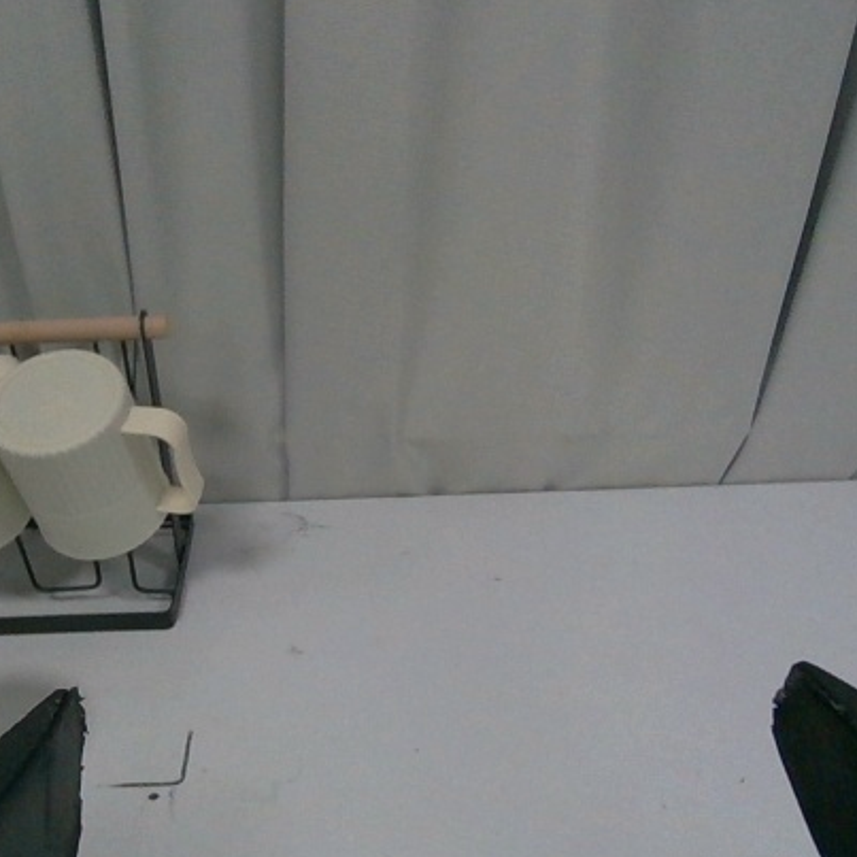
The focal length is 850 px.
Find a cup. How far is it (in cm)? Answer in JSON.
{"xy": [66, 430], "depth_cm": 42.9}
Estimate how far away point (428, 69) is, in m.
0.47
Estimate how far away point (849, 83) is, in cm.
47.8
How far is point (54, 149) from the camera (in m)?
0.48
